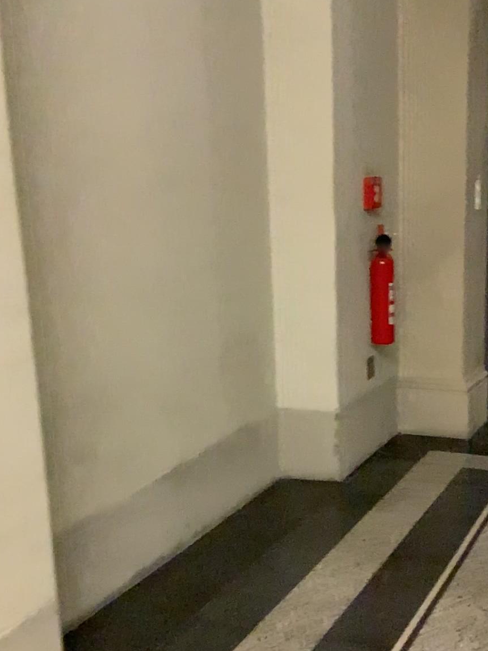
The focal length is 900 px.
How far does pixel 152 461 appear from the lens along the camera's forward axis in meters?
2.96

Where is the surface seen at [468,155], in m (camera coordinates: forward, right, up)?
(4.29, 1.06, 0.80)

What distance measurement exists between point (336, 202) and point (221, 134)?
587 mm

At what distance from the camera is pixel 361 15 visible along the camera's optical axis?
3748 millimetres

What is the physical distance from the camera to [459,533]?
10.3ft

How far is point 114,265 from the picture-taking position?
2736 millimetres

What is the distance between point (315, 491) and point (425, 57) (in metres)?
2.06

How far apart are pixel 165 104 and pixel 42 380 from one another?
3.43ft

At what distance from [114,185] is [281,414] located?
1434mm

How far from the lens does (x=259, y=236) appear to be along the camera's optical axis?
3664 millimetres

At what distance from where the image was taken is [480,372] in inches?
173

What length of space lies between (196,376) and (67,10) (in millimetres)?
1287

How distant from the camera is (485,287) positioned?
15.0ft

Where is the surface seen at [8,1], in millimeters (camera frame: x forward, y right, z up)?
(1961, -493, 676)

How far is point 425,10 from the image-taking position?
164 inches

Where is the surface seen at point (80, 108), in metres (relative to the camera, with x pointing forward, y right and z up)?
(2.58, -0.45, 0.60)

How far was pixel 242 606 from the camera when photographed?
266 cm
